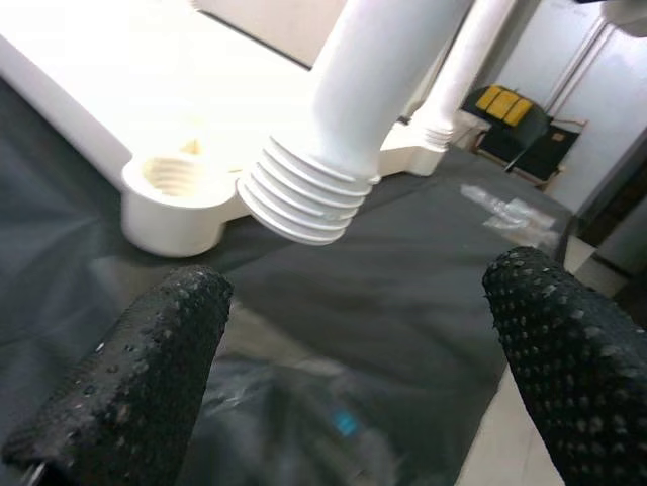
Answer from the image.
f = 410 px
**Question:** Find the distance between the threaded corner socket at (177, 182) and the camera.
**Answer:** It's roughly 23.1 cm from the lens.

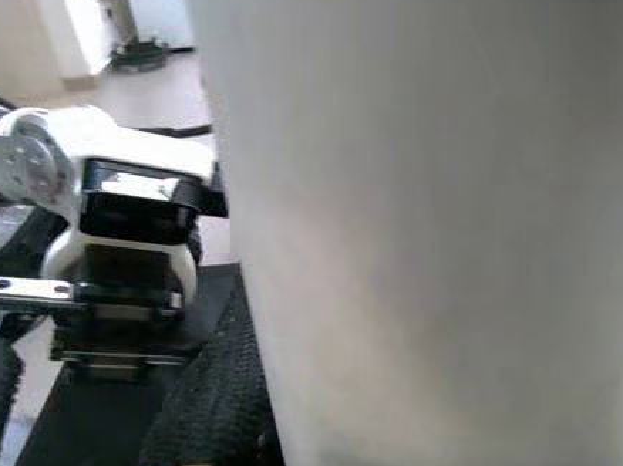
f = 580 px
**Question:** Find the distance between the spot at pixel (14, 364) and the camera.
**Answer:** It's roughly 21.0 cm from the lens.

